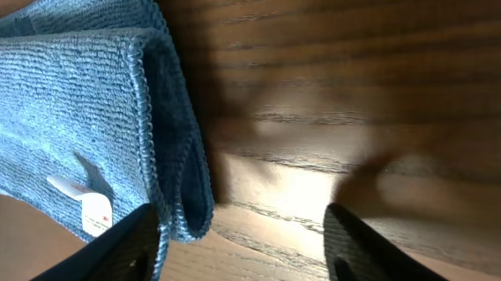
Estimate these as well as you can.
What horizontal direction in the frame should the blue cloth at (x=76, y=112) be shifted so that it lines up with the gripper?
right

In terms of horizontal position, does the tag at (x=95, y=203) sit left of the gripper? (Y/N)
Y

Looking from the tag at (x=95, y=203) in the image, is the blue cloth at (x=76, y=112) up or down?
up

